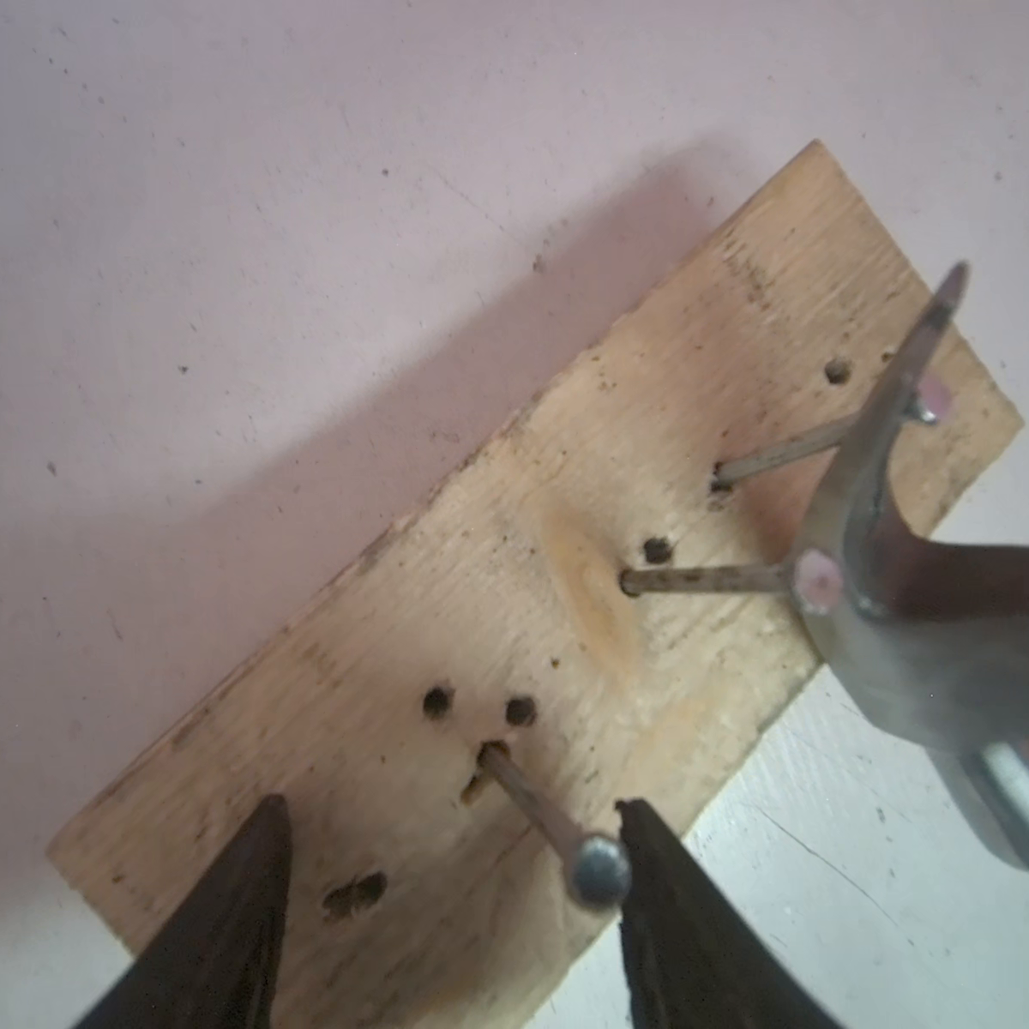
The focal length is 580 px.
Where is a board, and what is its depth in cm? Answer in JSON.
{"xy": [484, 609], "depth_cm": 10.5}
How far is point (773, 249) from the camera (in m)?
0.122
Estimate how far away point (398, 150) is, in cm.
15.0
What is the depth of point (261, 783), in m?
0.096
